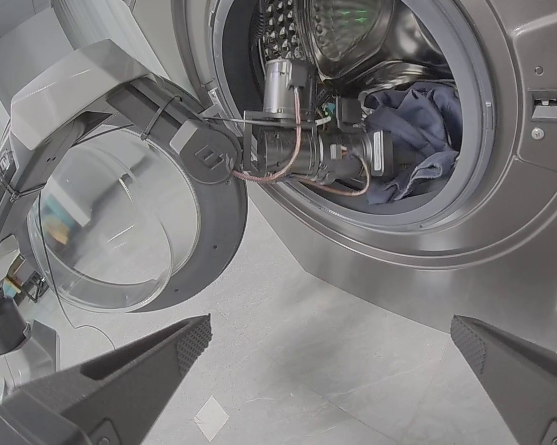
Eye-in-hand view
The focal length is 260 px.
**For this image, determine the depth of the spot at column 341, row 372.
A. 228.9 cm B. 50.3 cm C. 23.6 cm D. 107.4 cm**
B

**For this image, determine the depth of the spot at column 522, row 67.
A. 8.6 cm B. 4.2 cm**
A

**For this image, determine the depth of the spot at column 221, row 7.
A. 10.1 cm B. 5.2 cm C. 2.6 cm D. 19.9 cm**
D

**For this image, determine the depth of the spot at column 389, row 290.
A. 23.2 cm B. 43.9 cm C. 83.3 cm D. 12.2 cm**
B

